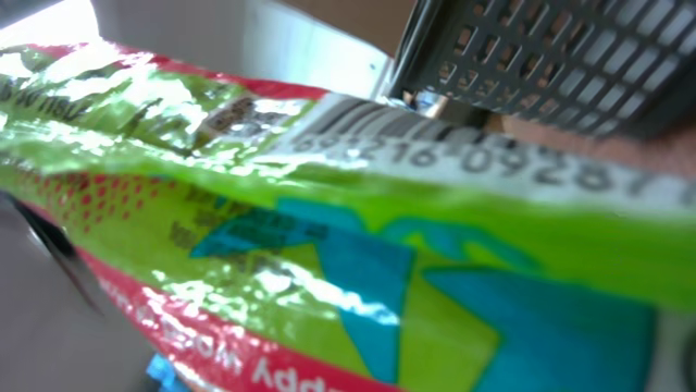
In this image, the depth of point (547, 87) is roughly 0.34 metres.
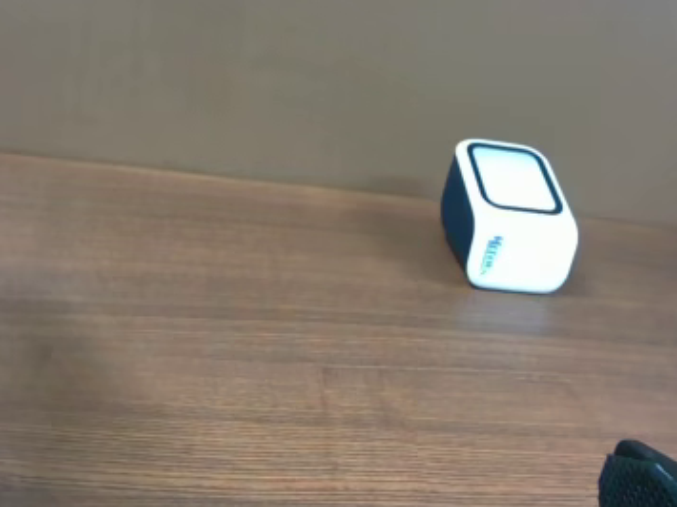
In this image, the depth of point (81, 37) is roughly 0.53 metres.
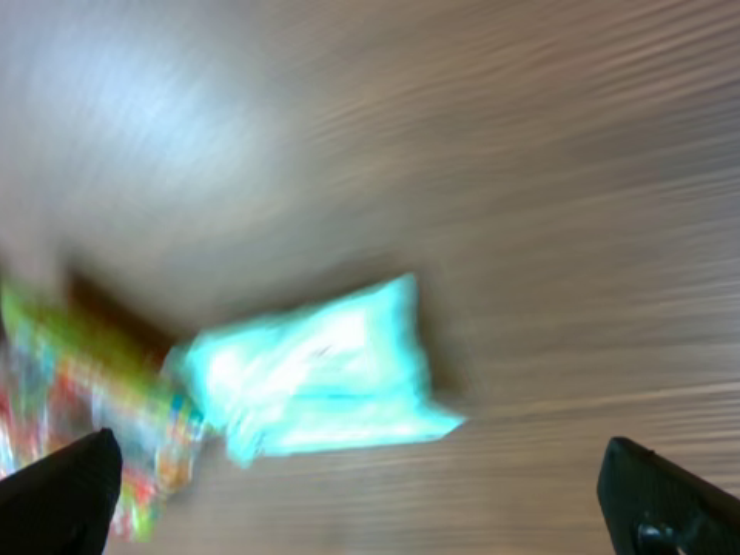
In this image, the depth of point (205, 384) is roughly 0.25 metres.
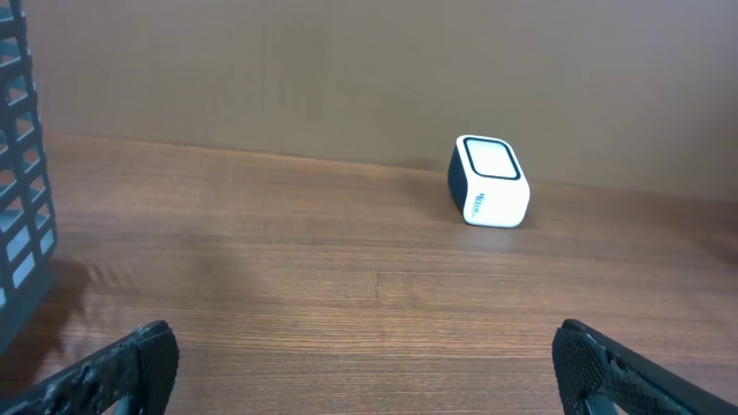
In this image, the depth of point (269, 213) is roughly 0.46 metres.
